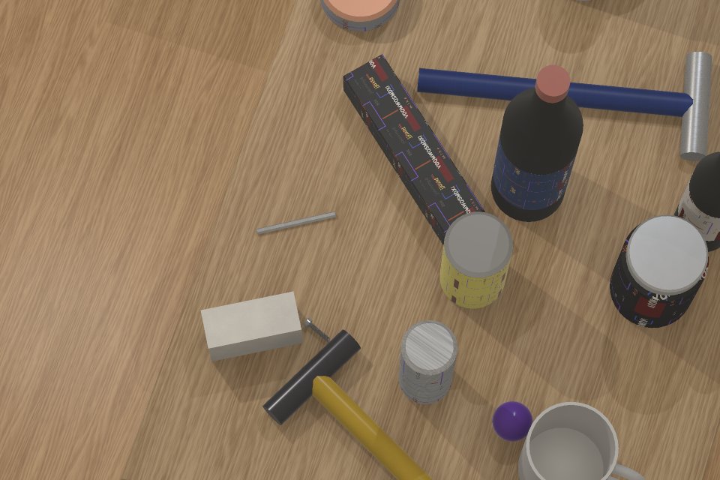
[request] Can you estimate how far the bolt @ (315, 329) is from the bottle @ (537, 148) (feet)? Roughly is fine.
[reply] 1 ft
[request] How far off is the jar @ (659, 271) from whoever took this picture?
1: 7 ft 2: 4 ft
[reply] 1: 7 ft
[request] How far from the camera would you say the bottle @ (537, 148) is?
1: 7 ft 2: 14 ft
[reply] 1: 7 ft
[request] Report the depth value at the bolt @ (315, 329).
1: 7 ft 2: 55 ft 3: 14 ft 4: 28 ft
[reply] 1: 7 ft
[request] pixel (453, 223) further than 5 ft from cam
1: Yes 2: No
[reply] 1: Yes
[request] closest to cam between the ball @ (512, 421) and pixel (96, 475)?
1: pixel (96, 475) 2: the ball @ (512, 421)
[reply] 2: the ball @ (512, 421)
